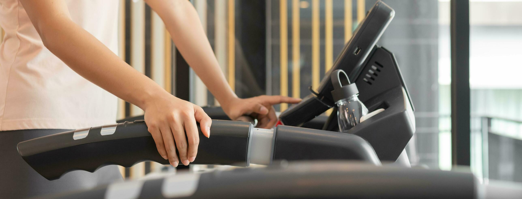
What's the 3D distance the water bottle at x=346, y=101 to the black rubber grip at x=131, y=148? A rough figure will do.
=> 15 inches
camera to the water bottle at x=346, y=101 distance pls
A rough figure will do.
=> 31 inches
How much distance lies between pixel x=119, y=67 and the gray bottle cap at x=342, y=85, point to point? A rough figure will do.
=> 16 inches
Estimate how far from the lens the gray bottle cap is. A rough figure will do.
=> 32 inches
